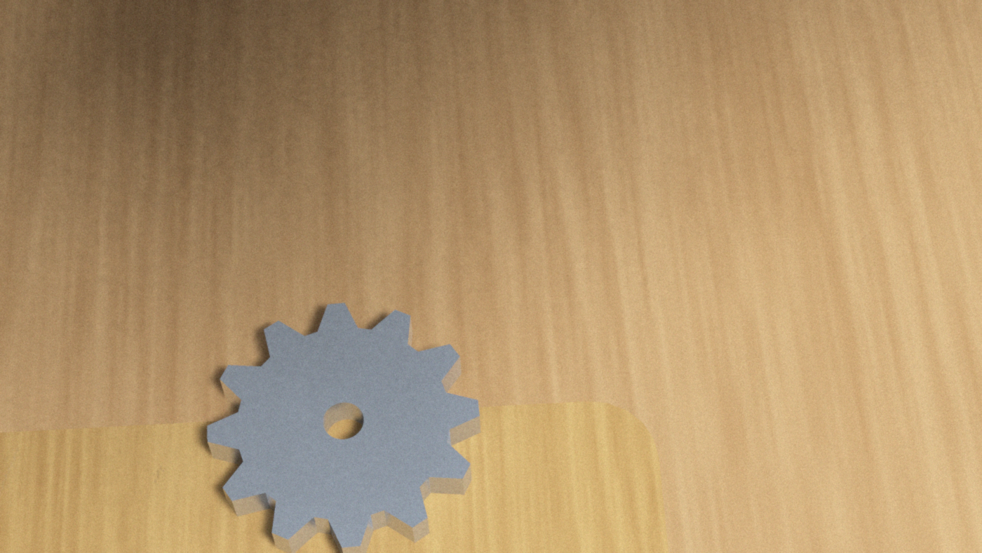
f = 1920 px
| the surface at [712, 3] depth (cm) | 41.9 |
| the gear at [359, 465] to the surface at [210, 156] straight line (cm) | 8.3 |
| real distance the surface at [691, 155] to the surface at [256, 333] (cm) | 9.7 |
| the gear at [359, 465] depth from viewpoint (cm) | 35.6 |
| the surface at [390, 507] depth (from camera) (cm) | 35.2 |
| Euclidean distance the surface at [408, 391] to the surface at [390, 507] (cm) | 2.4 |
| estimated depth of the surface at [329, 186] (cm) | 39.7 |
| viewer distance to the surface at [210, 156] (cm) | 40.1 |
